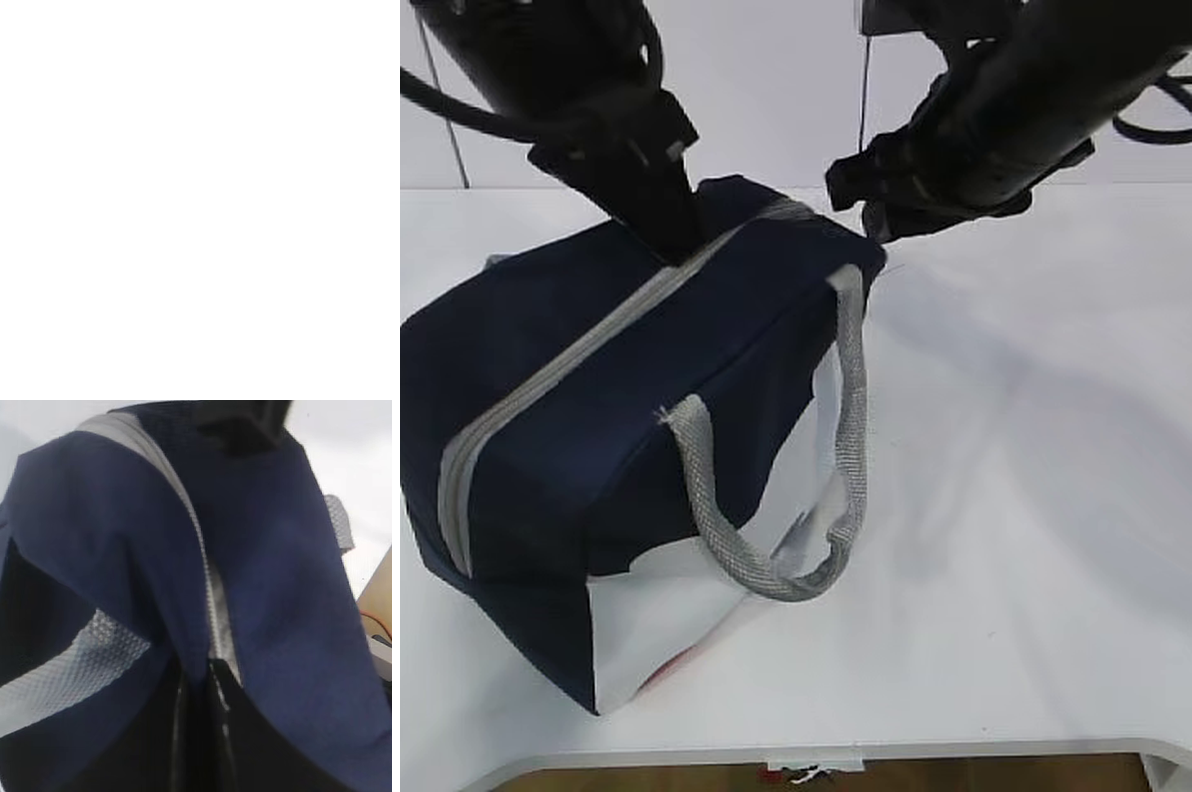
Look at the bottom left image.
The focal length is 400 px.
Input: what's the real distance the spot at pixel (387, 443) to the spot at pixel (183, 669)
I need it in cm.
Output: about 36.2 cm
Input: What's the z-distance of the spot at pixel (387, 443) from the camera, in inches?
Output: about 14.8 in
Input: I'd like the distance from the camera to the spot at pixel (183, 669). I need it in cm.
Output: about 10.6 cm
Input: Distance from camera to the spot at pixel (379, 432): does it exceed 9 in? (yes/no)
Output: yes
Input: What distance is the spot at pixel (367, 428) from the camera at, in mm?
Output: about 372 mm
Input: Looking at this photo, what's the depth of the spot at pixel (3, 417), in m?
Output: about 0.309 m
